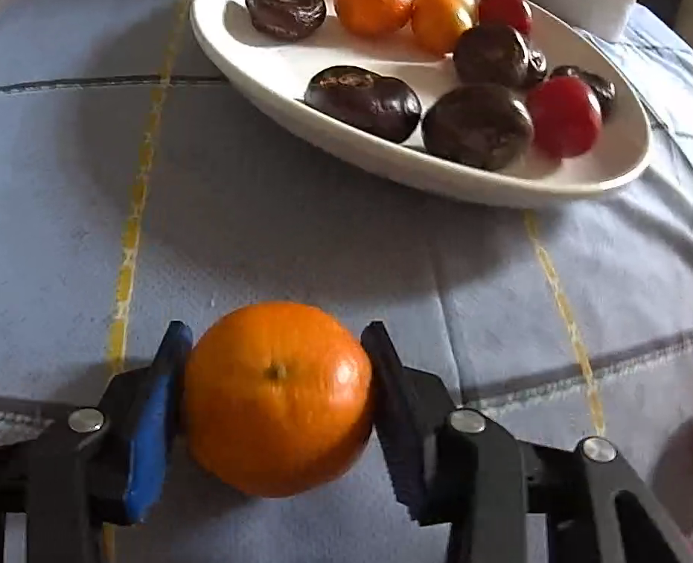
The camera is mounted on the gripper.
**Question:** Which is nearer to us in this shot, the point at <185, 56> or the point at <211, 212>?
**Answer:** point at <211, 212>

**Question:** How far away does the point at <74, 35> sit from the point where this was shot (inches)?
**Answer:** 8

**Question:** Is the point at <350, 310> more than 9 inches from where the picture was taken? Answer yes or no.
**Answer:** no

